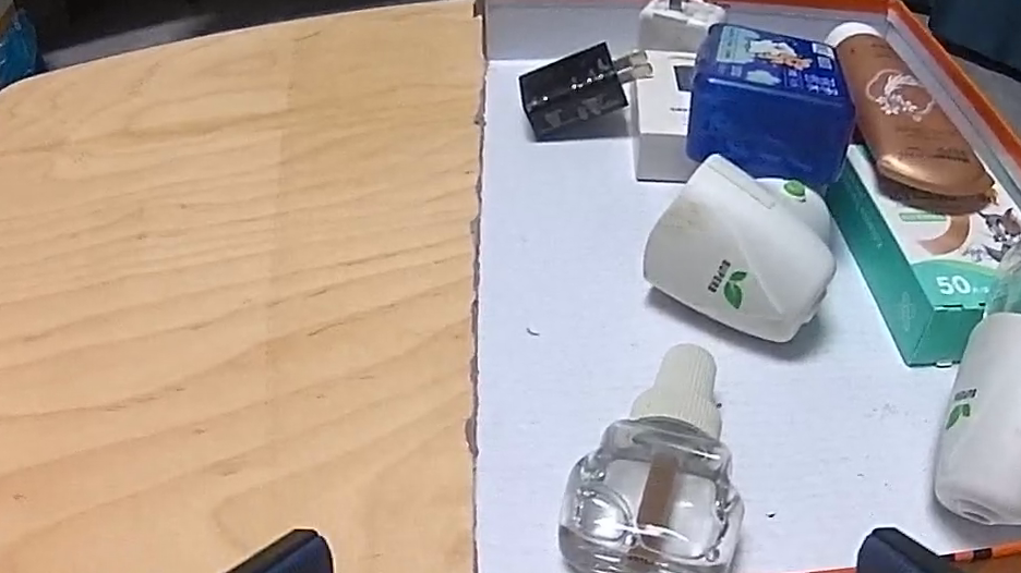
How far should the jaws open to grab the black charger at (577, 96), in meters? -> approximately 0.046 m
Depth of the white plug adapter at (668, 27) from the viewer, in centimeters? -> approximately 38.3 cm
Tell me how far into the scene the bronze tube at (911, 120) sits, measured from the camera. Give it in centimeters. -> approximately 31.4 cm
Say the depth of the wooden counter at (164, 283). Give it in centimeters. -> approximately 29.2 cm
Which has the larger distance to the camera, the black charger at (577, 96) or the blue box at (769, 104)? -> the black charger
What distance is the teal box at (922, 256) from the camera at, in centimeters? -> approximately 28.3 cm
